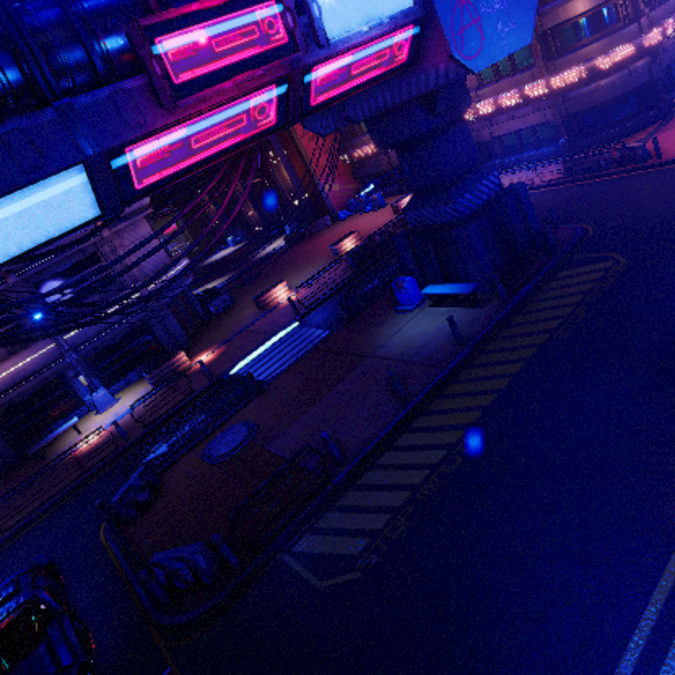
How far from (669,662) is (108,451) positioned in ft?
69.9

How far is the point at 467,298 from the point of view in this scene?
60.9 feet

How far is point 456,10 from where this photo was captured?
548 inches

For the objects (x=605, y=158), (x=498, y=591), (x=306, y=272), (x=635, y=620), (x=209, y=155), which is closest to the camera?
(x=635, y=620)

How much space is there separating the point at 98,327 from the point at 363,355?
52.7ft

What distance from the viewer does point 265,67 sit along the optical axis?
10833mm

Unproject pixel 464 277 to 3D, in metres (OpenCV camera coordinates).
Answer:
(4.96, -2.41, 19.83)

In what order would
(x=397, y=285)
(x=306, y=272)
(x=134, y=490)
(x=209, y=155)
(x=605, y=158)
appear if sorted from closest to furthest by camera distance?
(x=209, y=155) → (x=134, y=490) → (x=397, y=285) → (x=605, y=158) → (x=306, y=272)

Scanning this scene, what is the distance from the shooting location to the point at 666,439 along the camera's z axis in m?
10.4

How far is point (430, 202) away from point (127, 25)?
12556 mm

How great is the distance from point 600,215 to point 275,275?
22334 mm

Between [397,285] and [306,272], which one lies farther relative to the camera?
[306,272]

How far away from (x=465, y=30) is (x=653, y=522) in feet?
43.3

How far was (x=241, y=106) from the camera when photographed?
445 inches

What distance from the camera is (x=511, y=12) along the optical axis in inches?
601

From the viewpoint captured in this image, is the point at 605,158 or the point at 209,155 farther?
the point at 605,158

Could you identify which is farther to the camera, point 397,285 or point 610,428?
point 397,285

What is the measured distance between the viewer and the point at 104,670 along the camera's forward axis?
1242cm

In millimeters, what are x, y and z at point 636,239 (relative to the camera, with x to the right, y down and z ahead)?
(10645, -3518, 17807)

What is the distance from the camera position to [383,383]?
17.1m

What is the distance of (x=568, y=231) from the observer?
20.6 metres

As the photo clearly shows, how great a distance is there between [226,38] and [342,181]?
115 feet

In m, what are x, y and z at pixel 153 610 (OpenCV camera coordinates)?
(-4.32, 6.42, 13.04)
